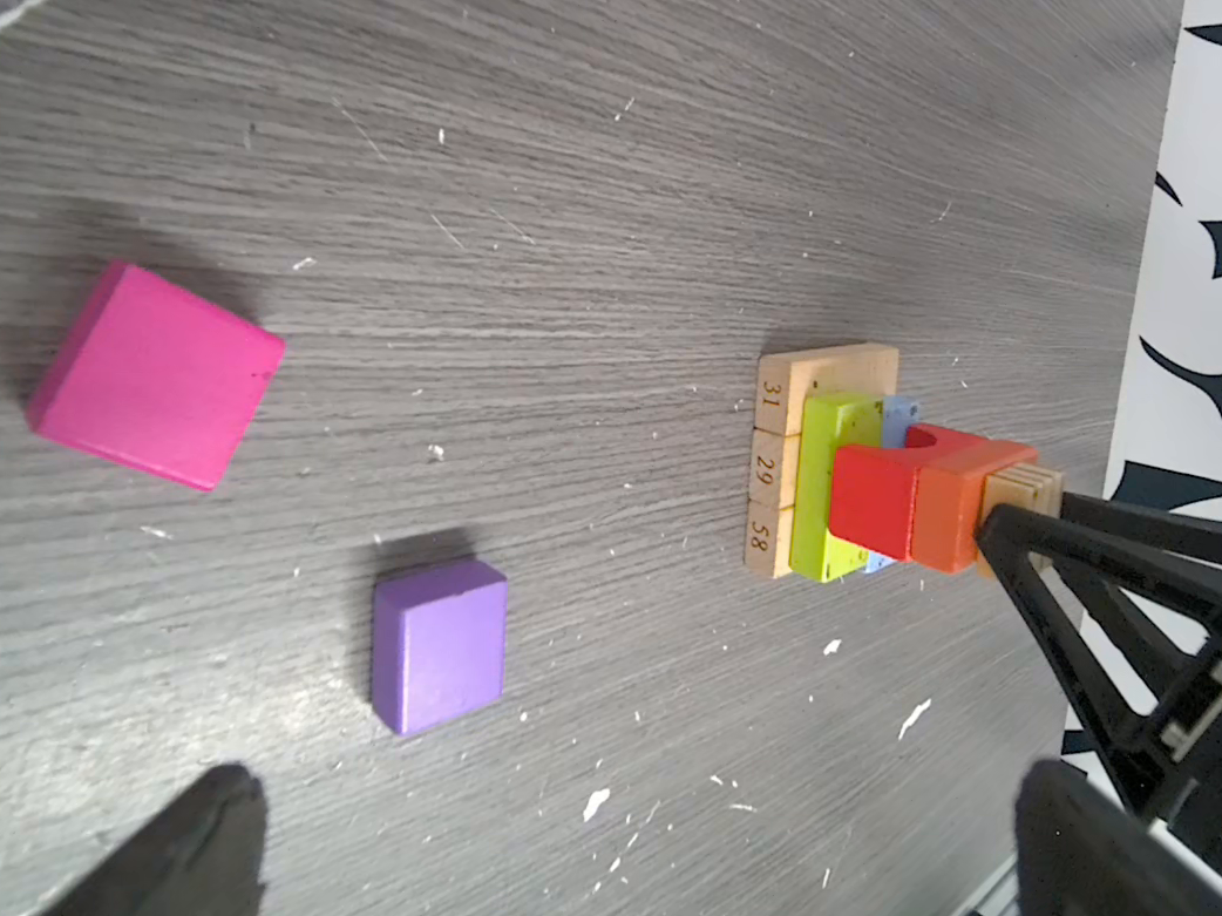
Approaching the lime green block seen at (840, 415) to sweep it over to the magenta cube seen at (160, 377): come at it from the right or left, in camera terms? right
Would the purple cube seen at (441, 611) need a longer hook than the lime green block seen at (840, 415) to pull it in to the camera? no
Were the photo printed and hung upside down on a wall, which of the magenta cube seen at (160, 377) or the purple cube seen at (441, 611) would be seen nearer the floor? the magenta cube
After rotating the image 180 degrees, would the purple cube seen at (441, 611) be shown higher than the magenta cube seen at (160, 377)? yes
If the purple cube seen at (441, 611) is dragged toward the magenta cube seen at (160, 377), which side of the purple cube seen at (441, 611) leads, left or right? left
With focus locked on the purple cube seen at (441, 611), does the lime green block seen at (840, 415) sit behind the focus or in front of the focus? behind the focus
